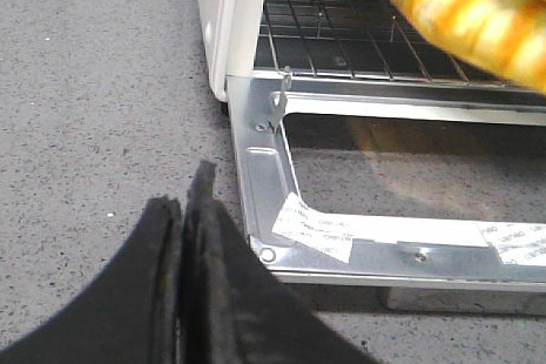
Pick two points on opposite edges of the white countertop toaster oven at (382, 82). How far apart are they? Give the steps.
True size ≈ 20.8 cm
Edges: (210, 82), (505, 82)
Size in the image = 505 − 210 = 295 px
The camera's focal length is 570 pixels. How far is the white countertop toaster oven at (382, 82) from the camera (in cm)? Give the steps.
Depth = focal length × true size / size in the image = 570 × 20.8 / 295 = 40.2 cm
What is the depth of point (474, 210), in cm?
35.6
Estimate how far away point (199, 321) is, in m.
0.09
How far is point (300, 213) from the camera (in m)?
0.29
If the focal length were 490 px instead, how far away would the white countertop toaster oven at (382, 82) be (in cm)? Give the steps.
Depth = focal length × true size / size in the image = 490 × 20.8 / 295 = 34.5 cm
